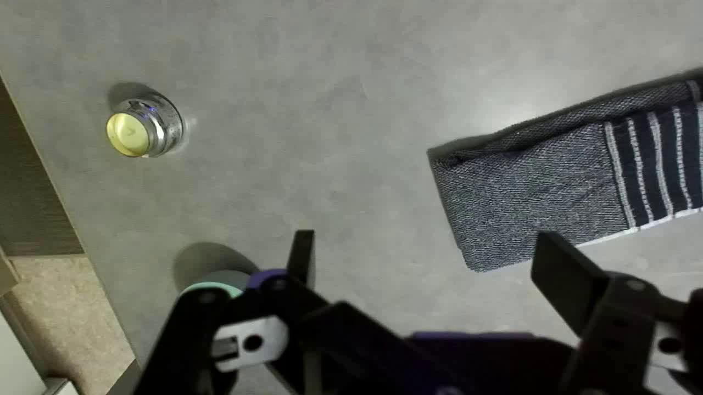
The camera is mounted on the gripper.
Taking 30cm as the threshold, is the silver candle @ column 159, row 125 beyond it from the camera? Answer yes or no. Answer: Yes
Guess how far pixel column 466, row 40 is from the lens. (in cm) Answer: 44.8cm
I want to know how far pixel column 54, row 371 is from the camera. (in cm) Answer: 218.5cm
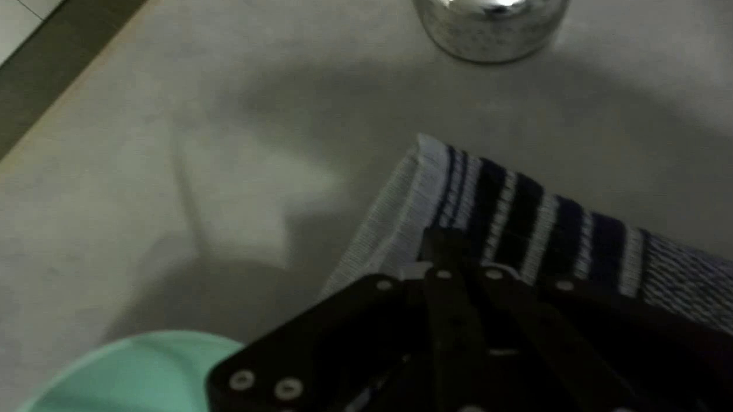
Taking 10cm as the threshold, is the green bowl @ column 147, row 376 beyond it from the camera? Answer yes or no. Answer: Yes
Guess how far the towel @ column 579, row 243 is from the lens. (in cm) Answer: 19.1cm
I want to know how far the silver jar @ column 497, row 31 is from the camera. (in cm) Answer: 22.0cm
